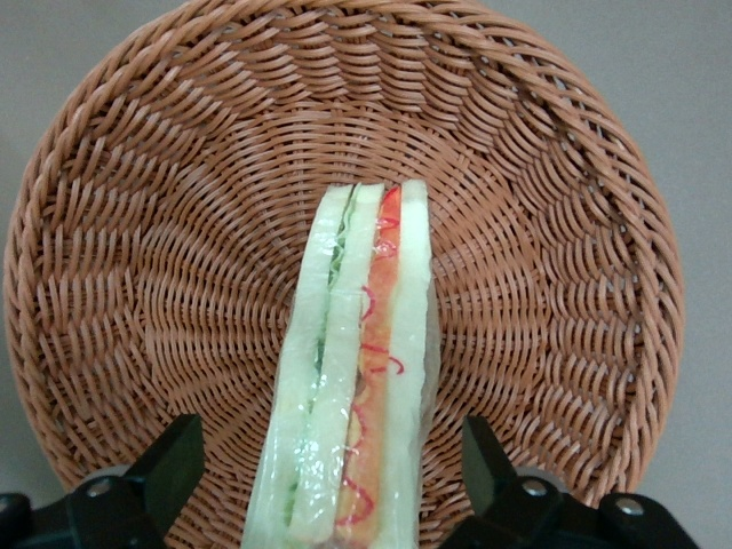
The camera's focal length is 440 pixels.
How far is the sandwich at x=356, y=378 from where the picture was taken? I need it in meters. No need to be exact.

0.14 meters

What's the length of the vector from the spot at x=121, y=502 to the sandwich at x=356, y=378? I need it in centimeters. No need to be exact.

7 centimeters

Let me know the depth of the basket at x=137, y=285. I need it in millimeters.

240 millimeters

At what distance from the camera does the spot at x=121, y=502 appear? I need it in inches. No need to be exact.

4 inches

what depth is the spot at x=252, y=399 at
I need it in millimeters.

241 millimeters

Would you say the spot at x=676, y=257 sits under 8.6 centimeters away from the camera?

no

